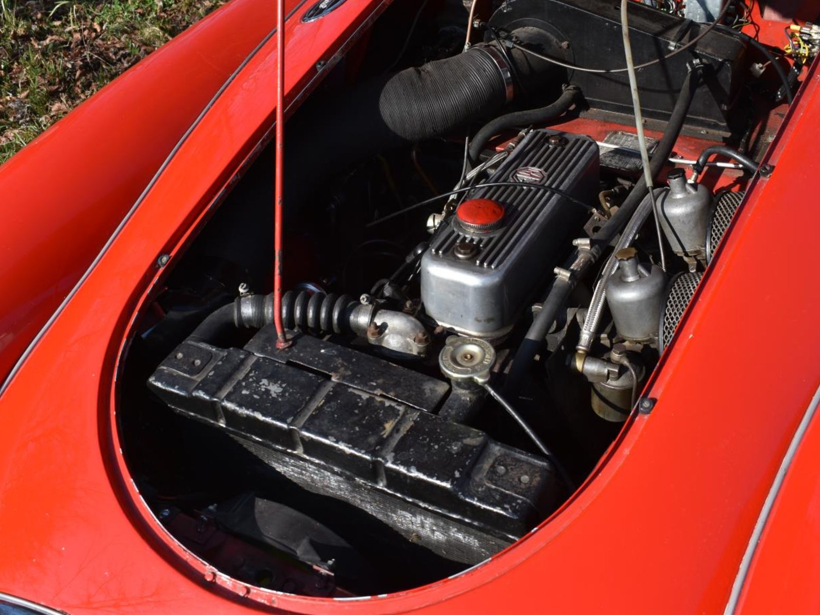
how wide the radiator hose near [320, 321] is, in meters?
Around 0.055 m across.
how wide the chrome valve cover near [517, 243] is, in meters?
Around 0.156 m across.
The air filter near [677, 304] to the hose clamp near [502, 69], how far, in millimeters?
~674 mm
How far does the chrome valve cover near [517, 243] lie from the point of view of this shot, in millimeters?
The chrome valve cover near [517, 243] sits about 1969 mm away.
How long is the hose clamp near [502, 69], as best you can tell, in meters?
Best guess, 0.103 m.
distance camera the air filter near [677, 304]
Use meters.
The camera is 1.879 m from the air filter near [677, 304].
